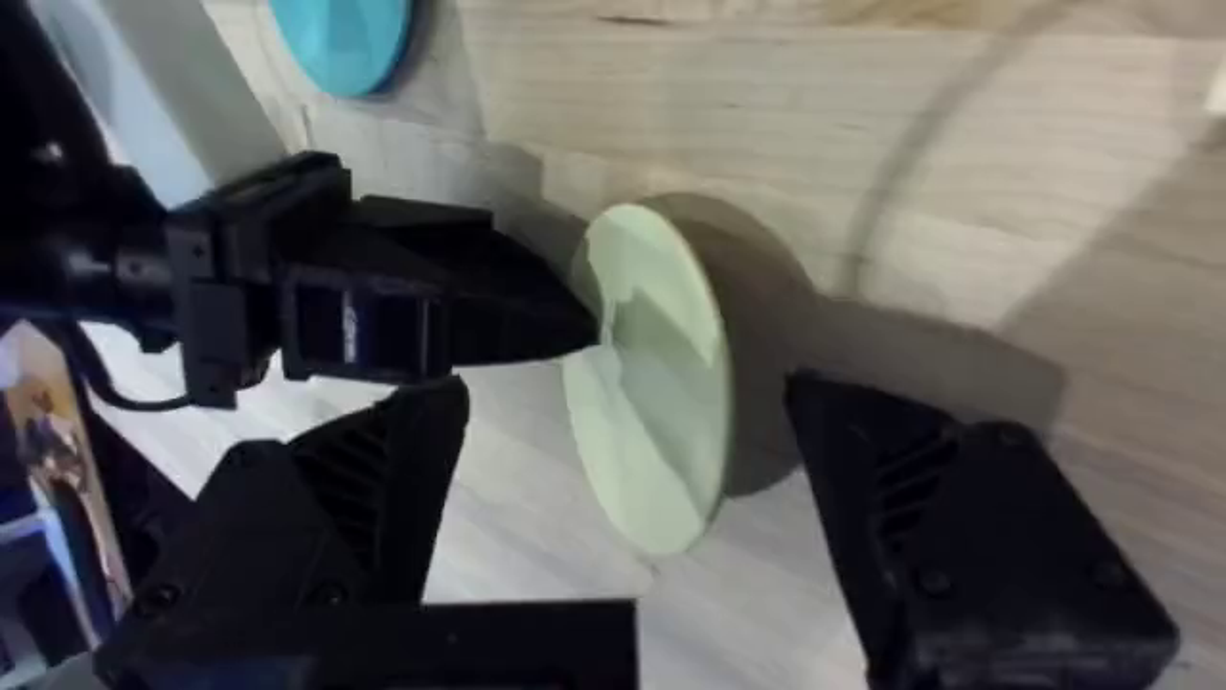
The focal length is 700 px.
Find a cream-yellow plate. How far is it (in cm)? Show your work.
Location: (648, 382)
Endpoints: (636, 206), (659, 553)
Size in the image = sqrt((659 - 636)^2 + (553 - 206)^2) = 348 px
Actual size ≈ 10.9 cm
Depth = focal length * actual size / size in the image = 700 * 10.9 / 348 = 21.9 cm
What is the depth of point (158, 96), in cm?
20.4
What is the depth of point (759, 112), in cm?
20.9
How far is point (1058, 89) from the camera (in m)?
0.162
